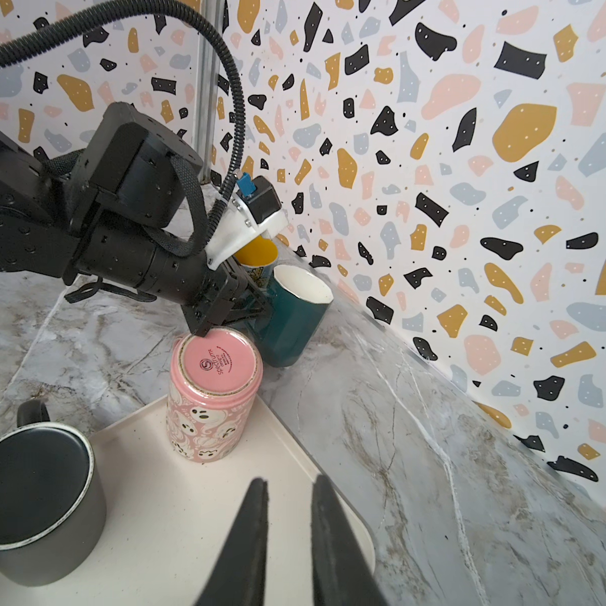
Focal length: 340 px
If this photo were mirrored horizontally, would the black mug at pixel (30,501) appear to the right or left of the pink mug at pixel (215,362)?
Right.
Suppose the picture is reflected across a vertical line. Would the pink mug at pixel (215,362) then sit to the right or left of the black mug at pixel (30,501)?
Left.
